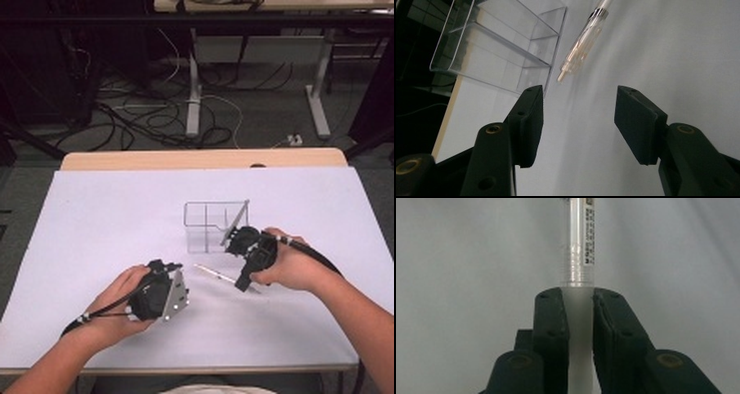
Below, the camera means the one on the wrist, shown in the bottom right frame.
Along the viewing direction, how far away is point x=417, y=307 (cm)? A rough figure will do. 16 cm
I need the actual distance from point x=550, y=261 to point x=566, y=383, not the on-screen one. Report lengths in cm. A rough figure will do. 8 cm
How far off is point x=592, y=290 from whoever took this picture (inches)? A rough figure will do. 4 in
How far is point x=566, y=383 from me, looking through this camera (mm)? 77 mm
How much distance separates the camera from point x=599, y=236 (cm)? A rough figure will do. 15 cm
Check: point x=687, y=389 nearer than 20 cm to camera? yes
